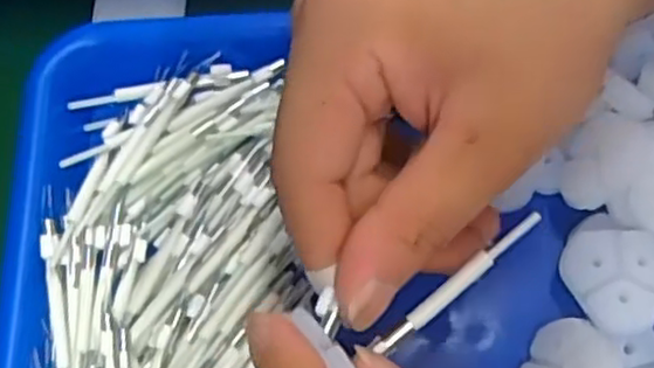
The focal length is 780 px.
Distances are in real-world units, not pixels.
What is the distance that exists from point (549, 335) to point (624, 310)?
0.088ft

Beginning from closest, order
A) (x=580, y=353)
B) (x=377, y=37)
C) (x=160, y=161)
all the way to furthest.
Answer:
(x=377, y=37) → (x=580, y=353) → (x=160, y=161)

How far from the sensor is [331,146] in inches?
8.25

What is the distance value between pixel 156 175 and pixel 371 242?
114 millimetres

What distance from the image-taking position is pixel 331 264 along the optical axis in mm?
217

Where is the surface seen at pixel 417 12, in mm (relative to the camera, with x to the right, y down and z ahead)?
(24, -45, 204)

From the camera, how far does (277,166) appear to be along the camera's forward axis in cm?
21.3

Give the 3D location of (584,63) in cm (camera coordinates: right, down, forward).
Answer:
(7.1, -3.3, 21.5)

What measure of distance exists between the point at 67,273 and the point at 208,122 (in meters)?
0.07

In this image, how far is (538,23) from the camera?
20.6cm

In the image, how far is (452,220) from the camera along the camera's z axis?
0.682 feet

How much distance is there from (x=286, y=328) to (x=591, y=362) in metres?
0.12

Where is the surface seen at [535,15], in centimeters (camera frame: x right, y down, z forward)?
(5.5, -4.5, 20.6)

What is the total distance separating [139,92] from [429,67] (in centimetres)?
14.2

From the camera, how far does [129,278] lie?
277 mm

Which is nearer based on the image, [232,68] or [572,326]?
[572,326]

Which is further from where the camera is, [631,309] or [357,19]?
[631,309]

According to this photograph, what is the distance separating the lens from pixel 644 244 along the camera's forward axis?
275 millimetres

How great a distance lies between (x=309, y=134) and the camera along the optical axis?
0.21m

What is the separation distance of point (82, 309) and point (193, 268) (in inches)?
1.60

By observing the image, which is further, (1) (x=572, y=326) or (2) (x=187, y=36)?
(2) (x=187, y=36)

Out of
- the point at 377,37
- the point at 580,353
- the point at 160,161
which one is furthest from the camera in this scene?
the point at 160,161

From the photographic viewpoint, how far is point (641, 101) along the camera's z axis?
28.8 cm
